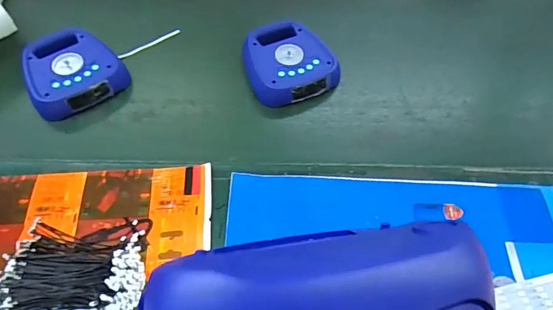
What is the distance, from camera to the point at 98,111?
0.660 m

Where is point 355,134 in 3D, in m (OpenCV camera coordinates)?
(0.131, -0.035, 0.639)

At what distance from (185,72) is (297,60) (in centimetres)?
20.7

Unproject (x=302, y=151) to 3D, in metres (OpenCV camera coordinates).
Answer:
(0.042, -0.005, 0.612)

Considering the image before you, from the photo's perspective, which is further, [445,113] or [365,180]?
[445,113]

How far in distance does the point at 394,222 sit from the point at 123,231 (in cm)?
39.7

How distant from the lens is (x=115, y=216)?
0.559 m

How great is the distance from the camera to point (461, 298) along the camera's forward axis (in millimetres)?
165

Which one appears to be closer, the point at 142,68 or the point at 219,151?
the point at 219,151

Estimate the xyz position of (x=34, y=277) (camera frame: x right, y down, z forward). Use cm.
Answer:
(-31.0, 15.7, 49.0)

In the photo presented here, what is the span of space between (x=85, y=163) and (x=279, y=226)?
321 millimetres

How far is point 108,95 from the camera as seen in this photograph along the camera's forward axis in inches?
26.12

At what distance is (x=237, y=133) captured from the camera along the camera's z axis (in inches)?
24.88

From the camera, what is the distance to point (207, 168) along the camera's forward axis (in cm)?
59.6

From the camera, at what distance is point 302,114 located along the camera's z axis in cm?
66.0

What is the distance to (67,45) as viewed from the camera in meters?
0.674

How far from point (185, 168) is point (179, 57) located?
24.2cm

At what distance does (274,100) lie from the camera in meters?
0.661

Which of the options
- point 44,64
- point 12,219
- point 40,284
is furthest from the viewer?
point 44,64

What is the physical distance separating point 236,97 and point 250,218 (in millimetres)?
231

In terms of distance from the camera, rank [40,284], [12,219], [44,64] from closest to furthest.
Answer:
[40,284] → [12,219] → [44,64]

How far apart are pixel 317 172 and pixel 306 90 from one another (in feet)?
0.508

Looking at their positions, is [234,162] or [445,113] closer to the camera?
[234,162]
